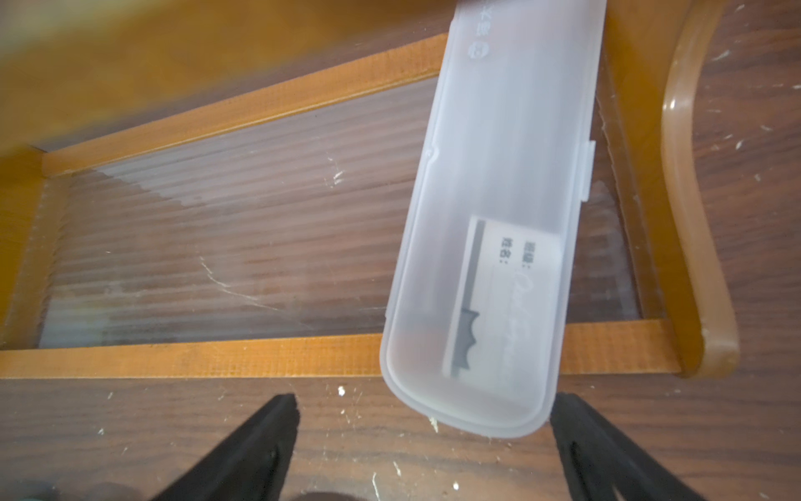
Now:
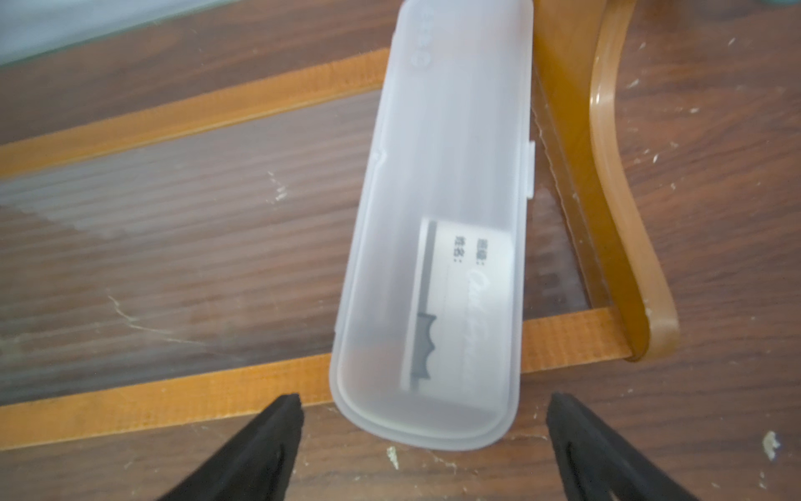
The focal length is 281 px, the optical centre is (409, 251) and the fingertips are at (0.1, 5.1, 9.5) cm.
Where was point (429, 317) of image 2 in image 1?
[472, 313]
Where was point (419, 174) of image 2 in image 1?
[470, 172]
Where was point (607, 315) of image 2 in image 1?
[658, 327]
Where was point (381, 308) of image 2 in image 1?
[427, 299]
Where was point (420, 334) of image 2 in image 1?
[463, 328]
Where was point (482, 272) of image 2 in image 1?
[527, 274]
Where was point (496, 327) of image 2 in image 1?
[537, 330]
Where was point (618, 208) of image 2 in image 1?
[684, 219]
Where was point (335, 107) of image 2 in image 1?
[390, 95]
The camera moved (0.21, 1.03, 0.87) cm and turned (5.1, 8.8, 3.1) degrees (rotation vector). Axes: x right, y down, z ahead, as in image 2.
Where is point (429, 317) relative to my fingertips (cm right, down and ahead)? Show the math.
Match in image 1: (472, 313)
Lens distortion: small
With the camera's turn undone = (472, 313) rotated by (-5.1, -8.8, -3.1) degrees = (433, 336)
Shift in y = 336 - 317 = 19 px
Pixels from centre = 336 - 251 = 85 px
Depth = (focal length × move down - pixels from centre × move ahead) / shift = (281 × 1.03 - 85 × 0.87) / 19 = (289.43 - 73.95) / 19 = 215.48 / 19 = 11.3 cm
Right of the camera ≈ 0.8 cm
Down from the camera ≈ 2.5 cm
From the fingertips = (right, down, depth) - fingertips = (0.8, 2.5, 11.3) - (0.1, 5.1, 9.5) = (0.7, -2.6, 1.8) cm
Between the fingers? no
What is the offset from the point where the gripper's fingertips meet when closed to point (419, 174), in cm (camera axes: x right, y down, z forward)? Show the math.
Match in image 1: (470, 172)
Lens distortion: small
With the camera's turn undone = (470, 172) rotated by (-5.1, -8.8, -3.1) degrees = (422, 198)
Shift in y = 198 - 174 = 24 px
Pixels from centre = 198 - 251 = -53 px
Depth = (focal length × move down - pixels from centre × move ahead) / shift = (281 × 1.03 - (-53) × 0.87) / 24 = (289.43 - (-46.11)) / 24 = 335.54 / 24 = 14.0 cm
Right of the camera ≈ 0.5 cm
Down from the camera ≈ -3.6 cm
From the fingertips = (right, down, depth) - fingertips = (0.5, -3.6, 14.0) - (0.1, 5.1, 9.5) = (0.4, -8.7, 4.5) cm
Between the fingers? no
